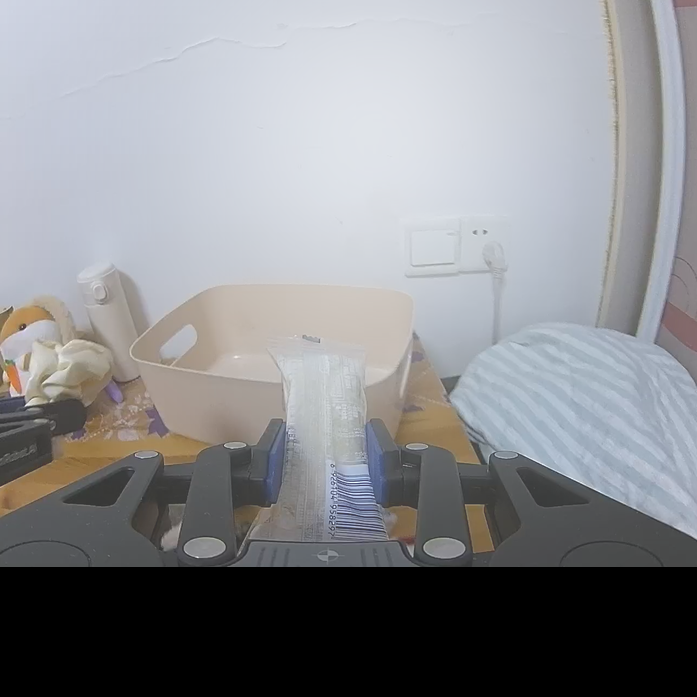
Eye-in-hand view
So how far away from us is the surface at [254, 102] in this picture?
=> 496 mm
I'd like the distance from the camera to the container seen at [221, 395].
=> 353 mm
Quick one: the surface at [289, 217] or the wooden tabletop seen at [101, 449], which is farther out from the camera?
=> the surface at [289, 217]
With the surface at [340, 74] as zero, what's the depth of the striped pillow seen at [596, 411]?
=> -128 mm
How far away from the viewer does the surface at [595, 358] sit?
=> 431 mm
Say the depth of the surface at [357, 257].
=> 592 mm
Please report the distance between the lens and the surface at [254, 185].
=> 538 mm
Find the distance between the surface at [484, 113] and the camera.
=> 533 mm
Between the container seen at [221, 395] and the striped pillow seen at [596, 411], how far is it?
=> 392 mm
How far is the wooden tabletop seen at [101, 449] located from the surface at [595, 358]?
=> 626 mm
